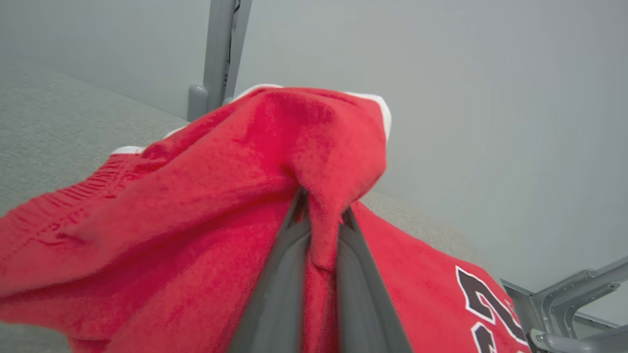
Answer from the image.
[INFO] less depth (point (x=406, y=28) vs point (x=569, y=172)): Point (x=406, y=28).
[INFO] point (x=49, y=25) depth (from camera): 0.454 m.
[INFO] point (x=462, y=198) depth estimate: 0.583 m.
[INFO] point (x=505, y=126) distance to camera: 0.457 m.
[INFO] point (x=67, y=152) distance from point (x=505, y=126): 0.597 m.
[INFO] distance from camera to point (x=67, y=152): 0.178 m.
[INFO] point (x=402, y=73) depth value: 0.425 m.
